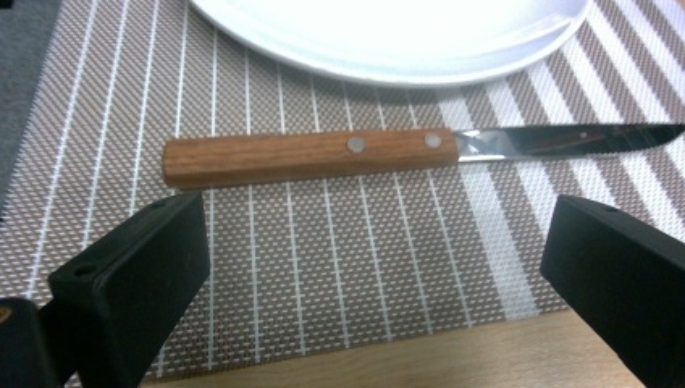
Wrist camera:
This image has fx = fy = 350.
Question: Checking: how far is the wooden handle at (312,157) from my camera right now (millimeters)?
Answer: Approximately 115 millimeters.

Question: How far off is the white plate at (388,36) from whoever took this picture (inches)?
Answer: Approximately 6.0 inches.

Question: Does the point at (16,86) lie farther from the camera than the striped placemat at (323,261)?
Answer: Yes.

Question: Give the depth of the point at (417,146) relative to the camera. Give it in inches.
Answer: Approximately 4.8 inches.

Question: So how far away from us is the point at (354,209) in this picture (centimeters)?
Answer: Approximately 12.0 centimeters.

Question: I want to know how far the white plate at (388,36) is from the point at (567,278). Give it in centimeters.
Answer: Approximately 12.0 centimeters.

